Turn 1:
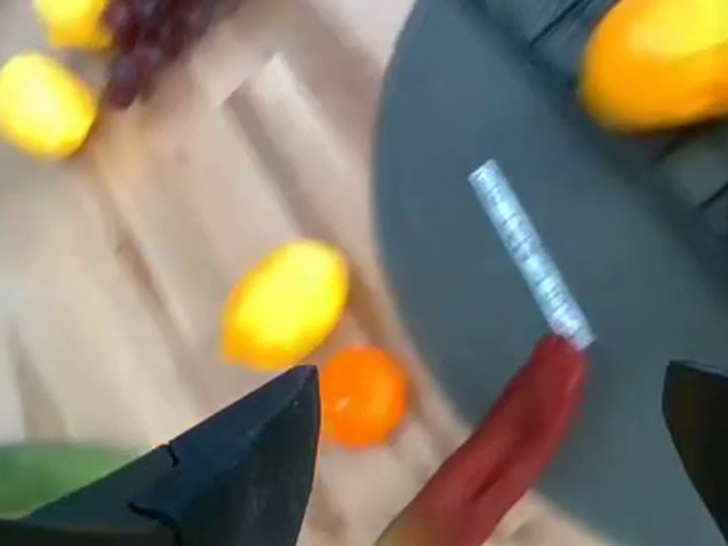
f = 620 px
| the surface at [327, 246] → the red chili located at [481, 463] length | 5.4 in |
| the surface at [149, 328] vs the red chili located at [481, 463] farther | the surface at [149, 328] |
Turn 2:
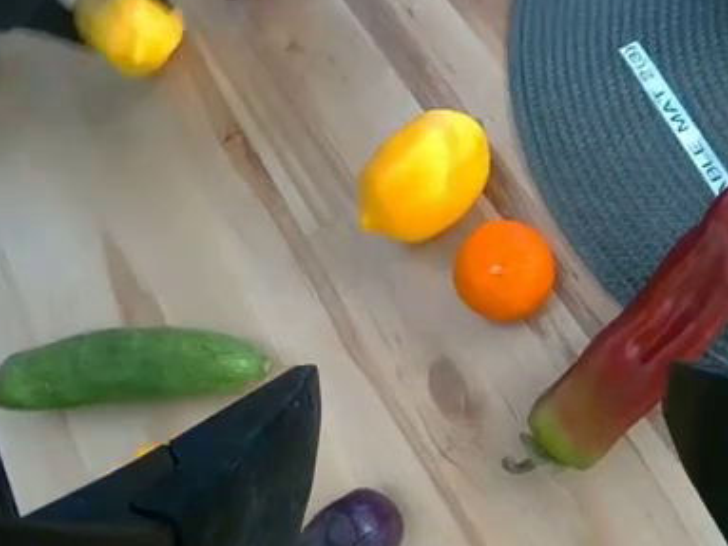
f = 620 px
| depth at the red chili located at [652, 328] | 8.8 in |
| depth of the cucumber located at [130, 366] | 12.3 in |
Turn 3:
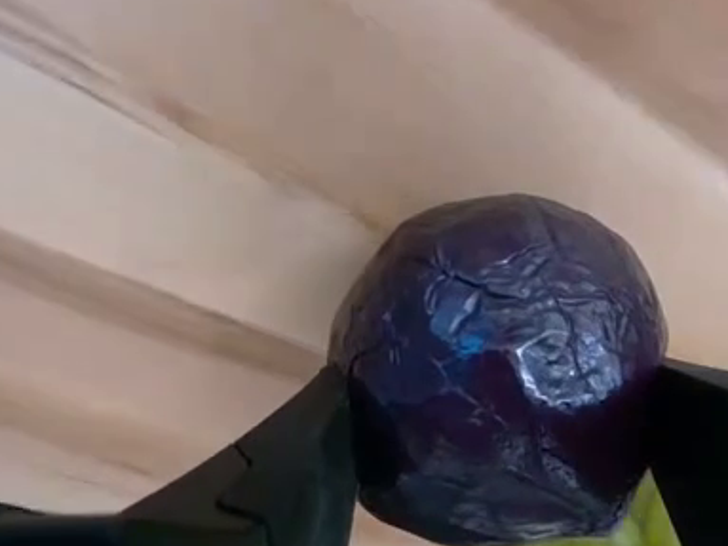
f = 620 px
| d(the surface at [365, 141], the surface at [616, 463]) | 2.9 in |
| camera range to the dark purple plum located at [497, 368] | 3.2 in |
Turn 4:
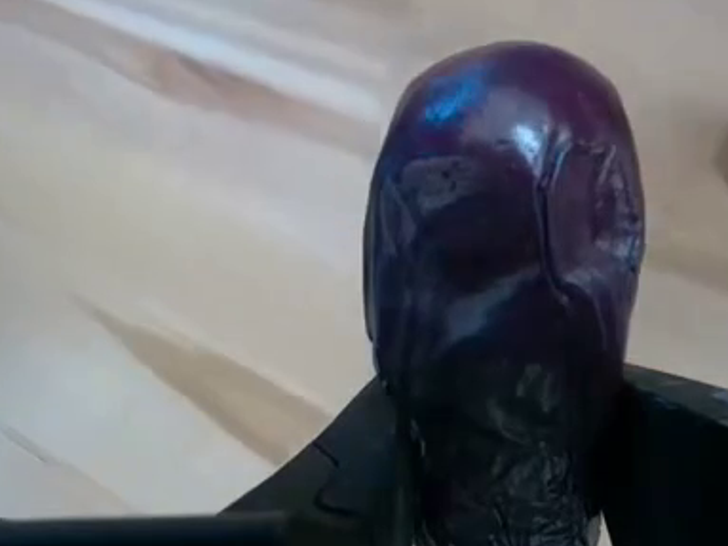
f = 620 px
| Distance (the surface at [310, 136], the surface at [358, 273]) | 1.8 in |
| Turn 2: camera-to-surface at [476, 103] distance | 12.0 in |
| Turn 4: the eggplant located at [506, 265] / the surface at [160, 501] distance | 8.7 in |
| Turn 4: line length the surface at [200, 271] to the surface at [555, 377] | 6.7 in |
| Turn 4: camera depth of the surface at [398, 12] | 7.1 in |
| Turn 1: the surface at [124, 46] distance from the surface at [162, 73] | 1.0 in |
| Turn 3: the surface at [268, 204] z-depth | 5.2 in |
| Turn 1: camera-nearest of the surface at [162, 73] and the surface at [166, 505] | the surface at [166, 505] |
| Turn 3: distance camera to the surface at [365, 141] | 4.8 in |
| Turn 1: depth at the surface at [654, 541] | 9.3 in |
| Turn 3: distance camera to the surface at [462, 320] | 3.3 in |
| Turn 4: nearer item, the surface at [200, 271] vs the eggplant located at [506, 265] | the eggplant located at [506, 265] |
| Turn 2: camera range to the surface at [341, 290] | 12.4 in |
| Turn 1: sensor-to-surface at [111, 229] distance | 15.2 in |
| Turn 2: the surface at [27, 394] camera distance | 13.4 in |
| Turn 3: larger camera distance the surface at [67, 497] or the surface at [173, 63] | the surface at [67, 497] |
